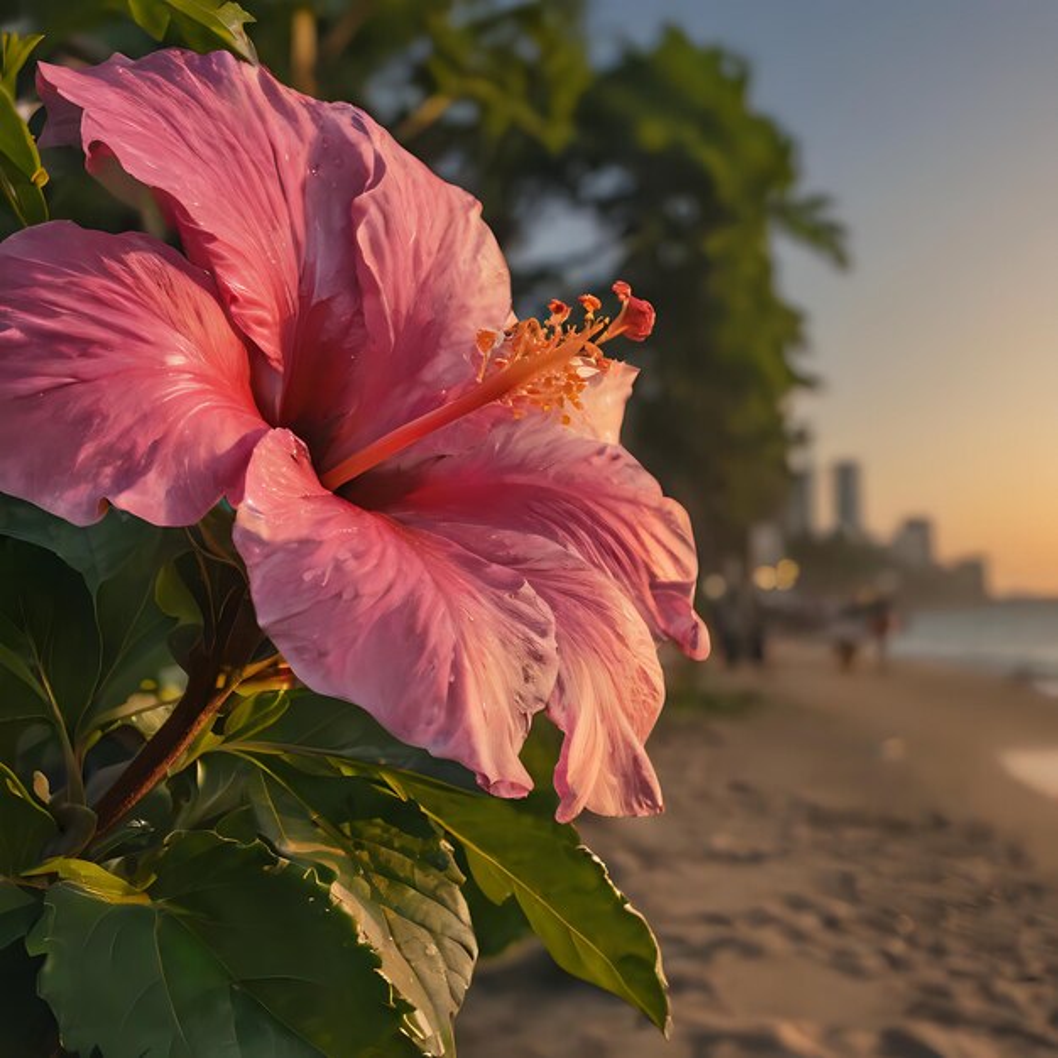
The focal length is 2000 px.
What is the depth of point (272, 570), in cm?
27.6
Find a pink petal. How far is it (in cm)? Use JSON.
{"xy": [299, 235], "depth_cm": 32.7}
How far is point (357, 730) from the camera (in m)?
0.336
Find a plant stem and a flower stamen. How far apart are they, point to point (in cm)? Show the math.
Plant stem: at (163, 747), depth ≈ 30.8 cm
Flower stamen: at (521, 374), depth ≈ 33.7 cm
Difference in the image plane ≈ 8.1 cm
Depth difference = 33.7 - 30.8 = 2.9 cm
Straight-line distance = √(difference in the image plane² + depth difference²) = √(8.1² + 2.9²) = 8.6 cm
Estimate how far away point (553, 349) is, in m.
0.340
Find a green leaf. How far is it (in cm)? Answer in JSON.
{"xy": [550, 891], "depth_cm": 33.5}
